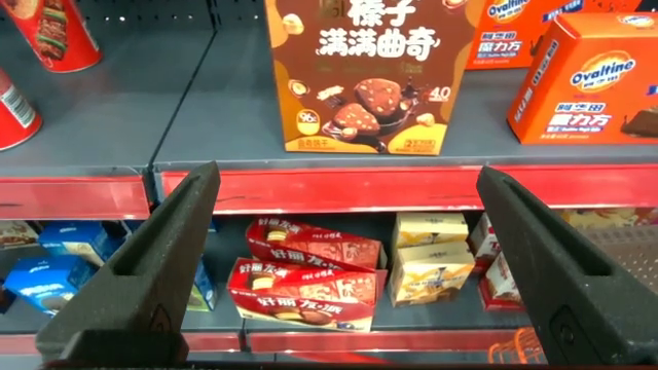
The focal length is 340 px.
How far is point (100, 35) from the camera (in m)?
0.482
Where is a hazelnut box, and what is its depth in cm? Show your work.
Pixel: (298, 294)
Edges: (227, 287), (374, 303)
Span in pixels = sqrt((374 - 227)**2 + (303 - 287)**2) = 148 px
Actual span ~ 23.5 cm
Distance = focal length * actual span / span in pixels = 340 * 23.5 / 148 = 54.0 cm
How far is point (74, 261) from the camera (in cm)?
55.3
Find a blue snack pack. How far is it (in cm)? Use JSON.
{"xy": [46, 279], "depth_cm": 53.2}
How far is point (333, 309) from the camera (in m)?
0.545
